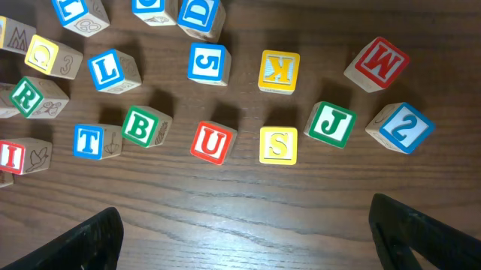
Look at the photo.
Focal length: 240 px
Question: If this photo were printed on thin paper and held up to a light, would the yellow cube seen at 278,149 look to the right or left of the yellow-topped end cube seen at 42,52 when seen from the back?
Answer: left

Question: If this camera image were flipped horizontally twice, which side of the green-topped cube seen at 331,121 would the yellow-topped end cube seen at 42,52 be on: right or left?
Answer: left

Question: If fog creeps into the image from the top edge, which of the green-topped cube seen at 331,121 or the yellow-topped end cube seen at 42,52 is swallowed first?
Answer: the yellow-topped end cube

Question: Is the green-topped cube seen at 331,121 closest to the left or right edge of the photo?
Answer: right

